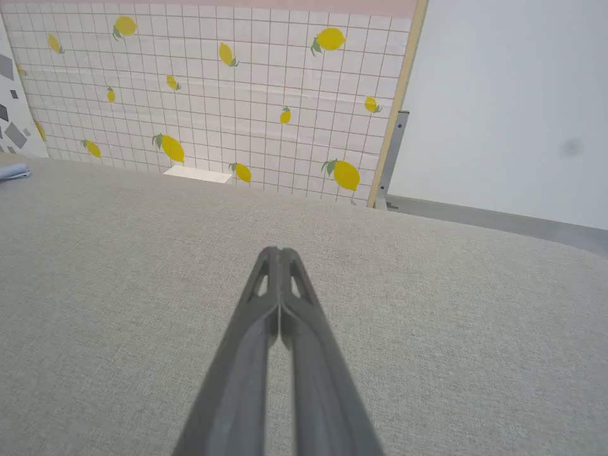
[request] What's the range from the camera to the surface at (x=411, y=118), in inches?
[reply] Maybe 41.0 in.
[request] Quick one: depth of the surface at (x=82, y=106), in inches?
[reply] 38.6 in or so.
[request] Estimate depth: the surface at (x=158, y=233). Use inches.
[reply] It's roughly 14.0 in from the lens.
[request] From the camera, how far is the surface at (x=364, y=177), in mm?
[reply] 972 mm or so.
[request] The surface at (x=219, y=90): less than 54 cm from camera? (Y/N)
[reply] N
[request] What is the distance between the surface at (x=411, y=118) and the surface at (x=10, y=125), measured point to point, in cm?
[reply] That's roughly 148.7 cm.
